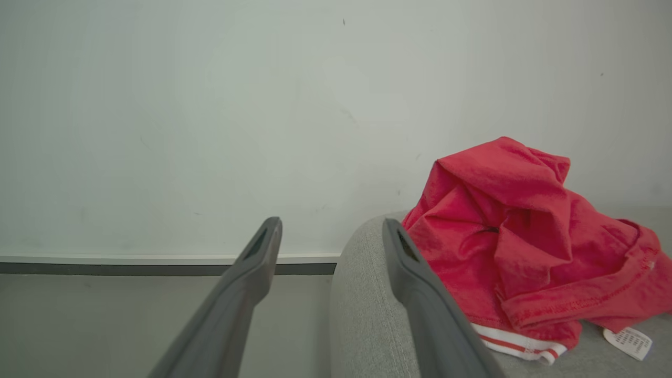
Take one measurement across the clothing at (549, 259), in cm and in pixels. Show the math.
Real span ~ 15.8 cm
Edge pixels: (470, 148), (595, 323)
Span in pixels = sqrt((595 - 470)**2 + (323 - 148)**2) = 215 px
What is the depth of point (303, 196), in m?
0.597
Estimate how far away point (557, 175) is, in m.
0.203
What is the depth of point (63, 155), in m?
0.516
